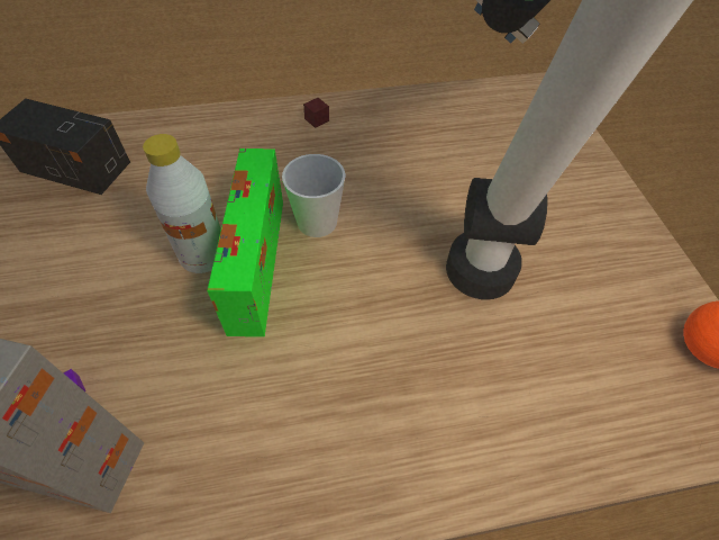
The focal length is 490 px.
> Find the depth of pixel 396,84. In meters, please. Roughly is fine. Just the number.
1.89
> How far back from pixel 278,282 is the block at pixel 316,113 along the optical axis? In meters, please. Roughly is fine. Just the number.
0.14
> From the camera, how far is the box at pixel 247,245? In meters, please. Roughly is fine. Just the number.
0.48
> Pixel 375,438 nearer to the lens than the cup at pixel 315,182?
Yep
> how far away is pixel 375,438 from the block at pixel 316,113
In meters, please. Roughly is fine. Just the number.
0.46
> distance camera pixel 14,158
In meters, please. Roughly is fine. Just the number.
0.63
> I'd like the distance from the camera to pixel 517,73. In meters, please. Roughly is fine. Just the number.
1.95
